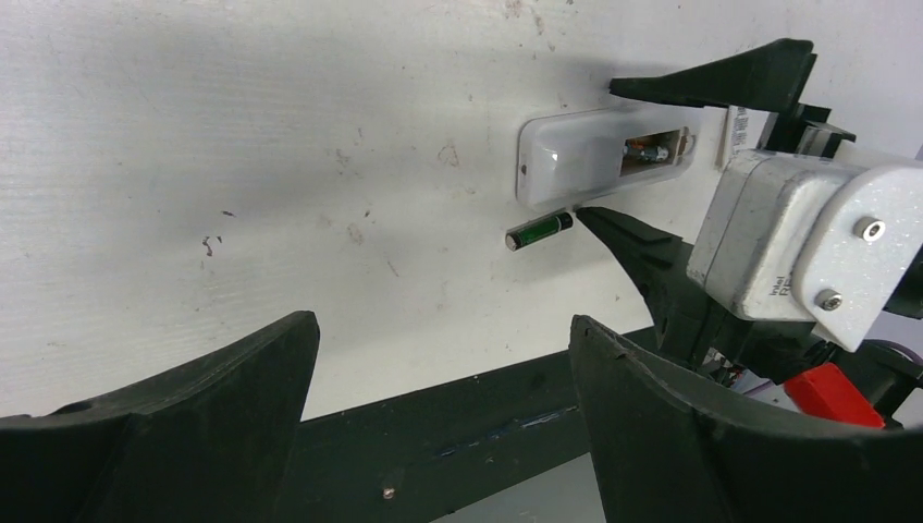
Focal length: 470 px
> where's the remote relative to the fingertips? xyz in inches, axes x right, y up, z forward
(2.4, 2.9, 3.7)
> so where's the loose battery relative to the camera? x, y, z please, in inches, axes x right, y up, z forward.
(1.8, 0.8, 10.8)
